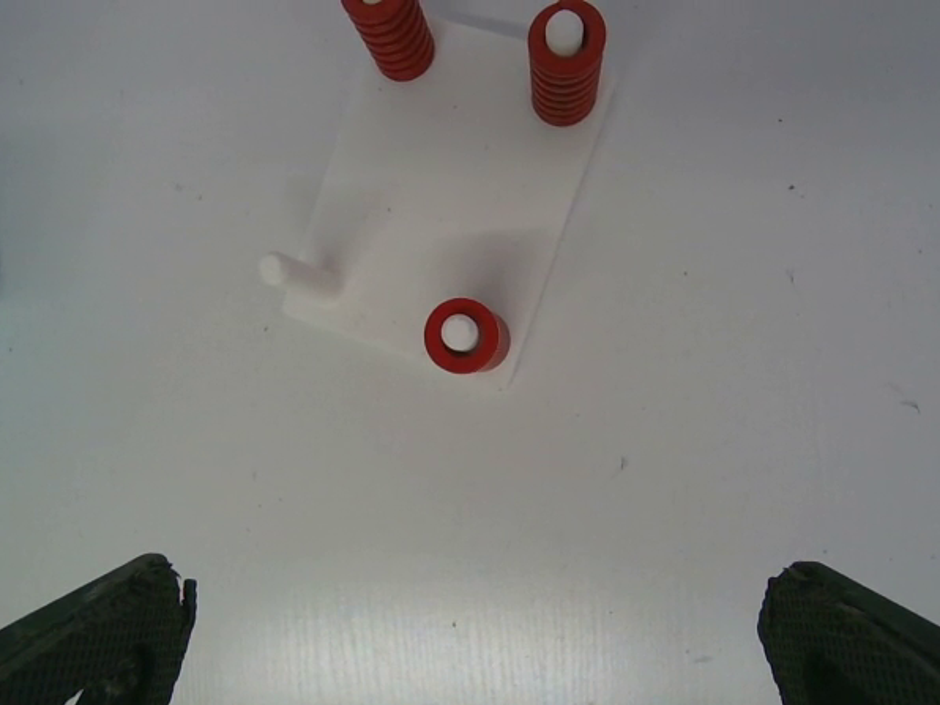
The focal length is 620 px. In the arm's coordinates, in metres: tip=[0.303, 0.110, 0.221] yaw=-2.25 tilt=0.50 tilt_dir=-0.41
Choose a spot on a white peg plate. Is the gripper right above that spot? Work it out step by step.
White peg plate: pixel (447, 190)
Spot straight below the gripper: (532, 458)
Gap right in the picture: about -0.039 m
Gap up in the picture: about 0.131 m
Picture right, in the arm's axes = (cos(yaw), sin(yaw)) = (cos(-2.25), sin(-2.25)) = (-0.628, -0.778)
Picture up, in the arm's axes = (-sin(yaw), cos(yaw)) = (0.778, -0.628)
Move = gap right * picture right + gap up * picture up = -0.039 * (-0.628, -0.778) + 0.131 * (0.778, -0.628) = (0.126, -0.052) m
Target = tip + move = (0.303, 0.110) + (0.126, -0.052) = (0.429, 0.058) m
Distance to move = sqrt(0.126^2 + (-0.052)^2) = 0.136 m
Lined up (within 0.02 m)? 0.136 >= 0.02, so no
